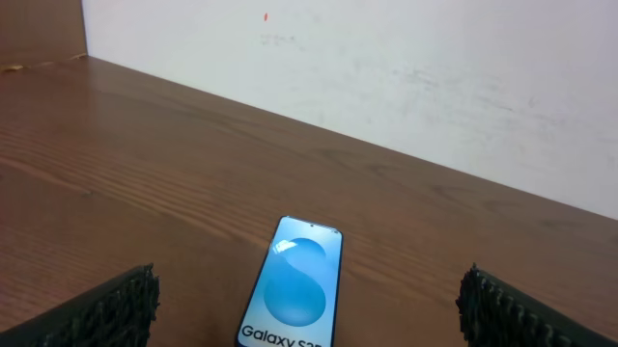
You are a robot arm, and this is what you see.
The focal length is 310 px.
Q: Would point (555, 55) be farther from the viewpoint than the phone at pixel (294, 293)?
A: Yep
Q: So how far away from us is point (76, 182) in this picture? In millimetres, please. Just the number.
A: 335
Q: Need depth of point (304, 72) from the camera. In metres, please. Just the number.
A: 0.566
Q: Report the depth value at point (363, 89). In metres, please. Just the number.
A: 0.565
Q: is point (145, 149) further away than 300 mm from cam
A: Yep
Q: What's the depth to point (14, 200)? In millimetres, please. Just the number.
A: 294
